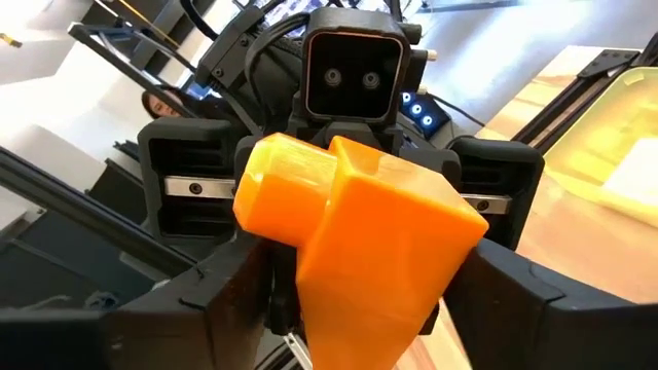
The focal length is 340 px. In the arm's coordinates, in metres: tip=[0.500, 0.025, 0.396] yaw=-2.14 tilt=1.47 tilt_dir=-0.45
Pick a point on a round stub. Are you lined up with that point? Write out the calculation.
Round stub: pixel (278, 190)
Where the gripper would land if lowered straight down: below the image
Offset right in the image ≈ 0.009 m
Offset up in the image ≈ -0.019 m (measured parallel to the ground, though from here the point appears above the landing spot)
Image right, in the arm's axes = (cos(yaw), sin(yaw)) = (cos(-2.14), sin(-2.14)) = (-0.539, -0.842)
Image up, in the arm's axes = (-sin(yaw), cos(yaw)) = (0.842, -0.539)
Move = offset right · image right + offset up · image up = 0.009 · (-0.539, -0.842) + (-0.019) · (0.842, -0.539) = (-0.021, 0.003) m
Target = tip + move = (0.500, 0.025) + (-0.021, 0.003) = (0.479, 0.028) m
Distance to move = √((-0.021)² + 0.003²) = 0.021 m
Lined up (within 0.02 m)? 0.021 ≥ 0.02, so no
